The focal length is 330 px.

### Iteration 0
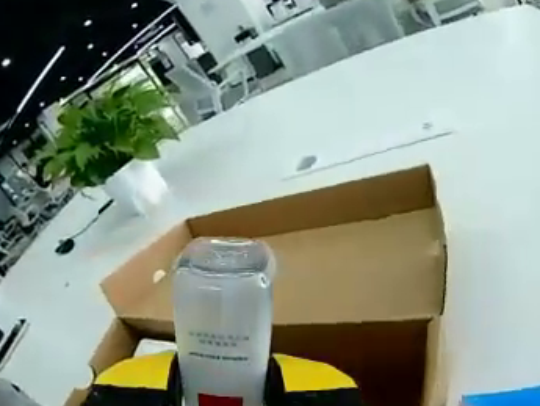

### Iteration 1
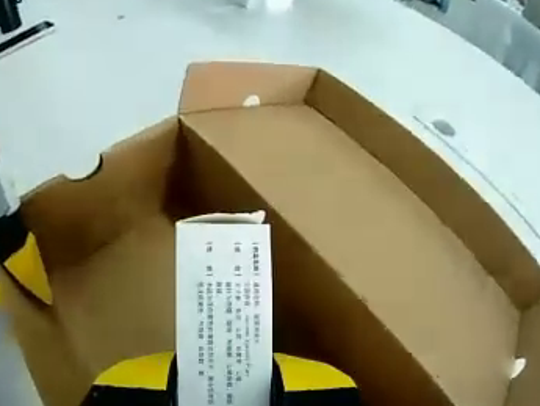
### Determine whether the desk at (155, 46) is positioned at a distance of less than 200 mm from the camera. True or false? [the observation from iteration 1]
False.

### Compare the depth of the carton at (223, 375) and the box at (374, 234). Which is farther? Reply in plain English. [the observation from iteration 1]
Given the carton at (223, 375) and the box at (374, 234), the farther one from the lens is the box.

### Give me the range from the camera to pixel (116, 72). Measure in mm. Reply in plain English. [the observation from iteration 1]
The z-distance from the camera to pixel (116, 72) is 420 mm.

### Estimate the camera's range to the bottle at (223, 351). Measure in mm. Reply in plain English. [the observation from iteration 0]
The picture puts the bottle at (223, 351) at a depth of 91 mm.

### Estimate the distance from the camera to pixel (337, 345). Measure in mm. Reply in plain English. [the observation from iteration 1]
The range from the camera to pixel (337, 345) is 185 mm.

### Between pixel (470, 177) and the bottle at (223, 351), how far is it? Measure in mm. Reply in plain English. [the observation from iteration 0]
The distance of the bottle at (223, 351) from pixel (470, 177) is about 359 mm.

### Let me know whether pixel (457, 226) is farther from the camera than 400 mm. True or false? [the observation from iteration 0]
False.

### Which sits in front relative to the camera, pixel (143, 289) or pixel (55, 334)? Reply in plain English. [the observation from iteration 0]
Looking at pixel (143, 289) and pixel (55, 334), what sits nearer the lens is pixel (143, 289).

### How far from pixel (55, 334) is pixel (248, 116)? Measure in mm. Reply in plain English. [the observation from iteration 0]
From pixel (248, 116) to pixel (55, 334) it is 803 mm.

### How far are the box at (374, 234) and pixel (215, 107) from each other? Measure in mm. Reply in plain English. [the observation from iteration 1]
The distance of the box at (374, 234) from pixel (215, 107) is about 149 mm.

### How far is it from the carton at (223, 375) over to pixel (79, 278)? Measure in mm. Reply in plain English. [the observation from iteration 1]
The Euclidean distance from the carton at (223, 375) to pixel (79, 278) measures 196 mm.

